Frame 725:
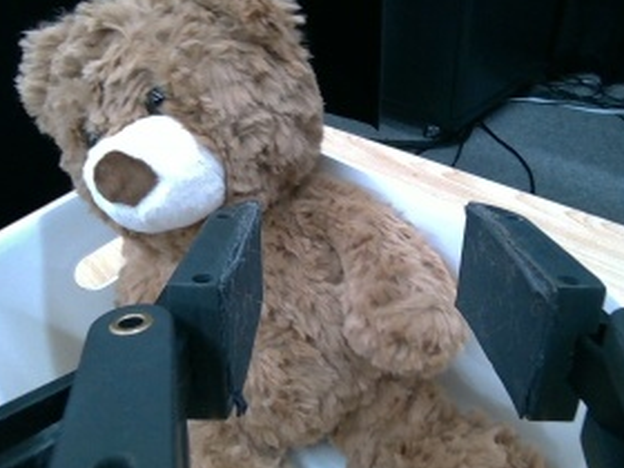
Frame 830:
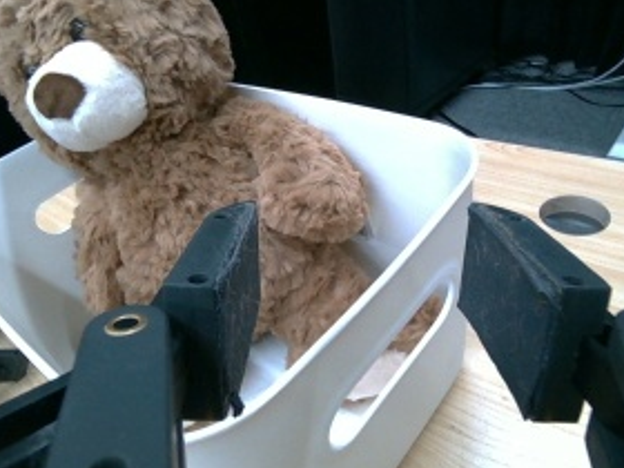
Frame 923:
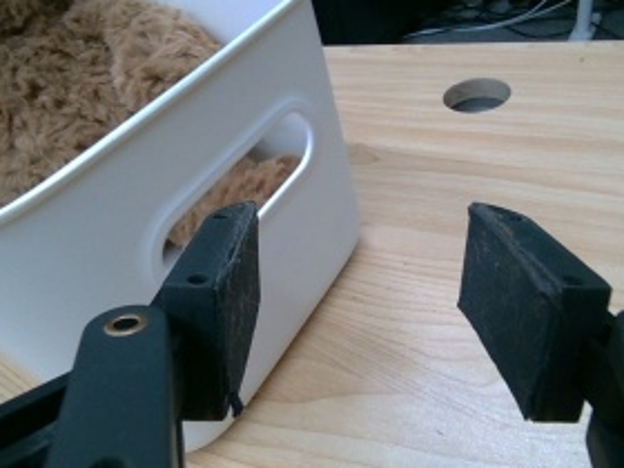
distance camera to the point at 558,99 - 33.6cm.
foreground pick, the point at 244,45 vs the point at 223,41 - The point at 244,45.
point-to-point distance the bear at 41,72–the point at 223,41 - 9.4cm.
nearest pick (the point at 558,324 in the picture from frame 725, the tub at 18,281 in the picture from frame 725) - The point at 558,324 in the picture from frame 725.
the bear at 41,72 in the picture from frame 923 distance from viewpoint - 24.5cm.
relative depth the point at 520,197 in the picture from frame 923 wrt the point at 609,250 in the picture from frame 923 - 4.1cm.
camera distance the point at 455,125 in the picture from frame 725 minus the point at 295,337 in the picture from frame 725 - 136.5cm.
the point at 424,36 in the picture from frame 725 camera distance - 144.3cm.
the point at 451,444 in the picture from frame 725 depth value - 21.9cm.
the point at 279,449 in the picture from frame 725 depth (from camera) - 25.5cm.
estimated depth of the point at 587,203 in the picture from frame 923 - 26.3cm.
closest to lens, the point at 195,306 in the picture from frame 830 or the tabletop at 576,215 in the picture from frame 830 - The point at 195,306 in the picture from frame 830.
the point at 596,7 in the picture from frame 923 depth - 167.7cm.
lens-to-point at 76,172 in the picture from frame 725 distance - 22.7cm.
